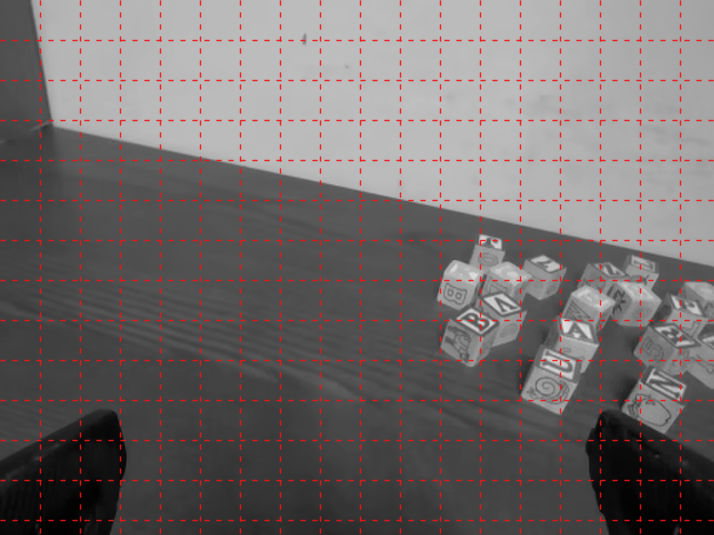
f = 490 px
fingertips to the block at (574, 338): 32.0 cm
